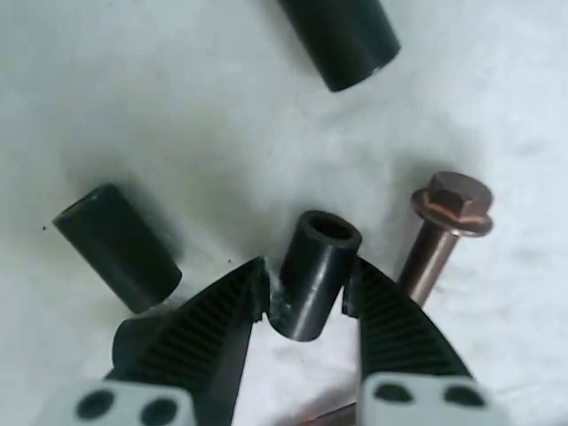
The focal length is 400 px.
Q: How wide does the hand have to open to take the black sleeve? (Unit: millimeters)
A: Approximately 19 mm.
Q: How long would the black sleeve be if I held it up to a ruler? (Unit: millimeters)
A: around 41 mm
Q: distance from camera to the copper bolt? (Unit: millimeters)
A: Maybe 111 mm.
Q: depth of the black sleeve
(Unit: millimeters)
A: The camera is 116 mm from the black sleeve.
